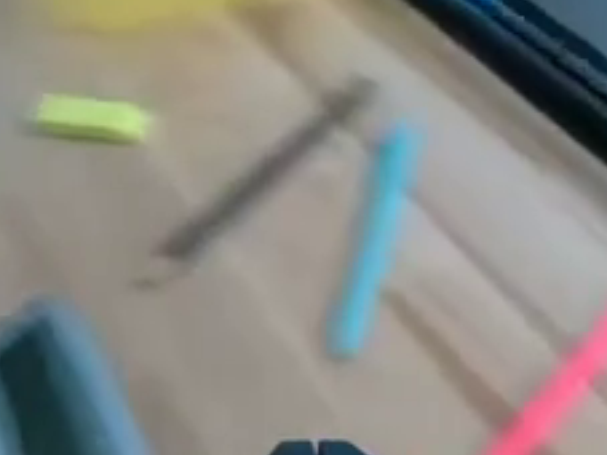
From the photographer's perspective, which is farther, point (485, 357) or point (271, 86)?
point (271, 86)

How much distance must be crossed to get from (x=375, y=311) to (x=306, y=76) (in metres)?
0.161

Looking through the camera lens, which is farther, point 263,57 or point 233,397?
point 263,57

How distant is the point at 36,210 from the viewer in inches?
13.97

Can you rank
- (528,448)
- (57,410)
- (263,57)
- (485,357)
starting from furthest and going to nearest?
(263,57), (485,357), (528,448), (57,410)

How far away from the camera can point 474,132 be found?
0.423 metres

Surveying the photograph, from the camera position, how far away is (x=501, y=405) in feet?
0.988

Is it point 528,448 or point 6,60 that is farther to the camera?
point 6,60

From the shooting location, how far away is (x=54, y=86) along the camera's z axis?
42.2 centimetres

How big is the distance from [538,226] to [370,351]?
10.6 centimetres

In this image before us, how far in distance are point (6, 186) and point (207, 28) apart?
0.157 metres

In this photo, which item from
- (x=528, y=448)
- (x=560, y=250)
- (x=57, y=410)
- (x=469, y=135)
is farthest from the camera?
(x=469, y=135)

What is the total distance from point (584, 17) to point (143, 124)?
2144 mm

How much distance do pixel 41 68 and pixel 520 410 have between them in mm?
282

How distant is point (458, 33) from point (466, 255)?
0.556 ft

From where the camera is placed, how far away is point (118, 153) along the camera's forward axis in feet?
1.274

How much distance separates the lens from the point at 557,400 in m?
0.305

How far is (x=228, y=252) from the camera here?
346 millimetres

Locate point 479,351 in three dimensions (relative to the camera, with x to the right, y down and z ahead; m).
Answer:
(0.064, 0.046, 0.319)

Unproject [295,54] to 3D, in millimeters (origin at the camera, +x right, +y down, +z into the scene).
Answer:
(-5, -88, 462)

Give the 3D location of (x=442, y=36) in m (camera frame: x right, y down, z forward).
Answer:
(0.073, -0.101, 0.487)

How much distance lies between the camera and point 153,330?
0.312 m

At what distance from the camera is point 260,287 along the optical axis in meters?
0.333
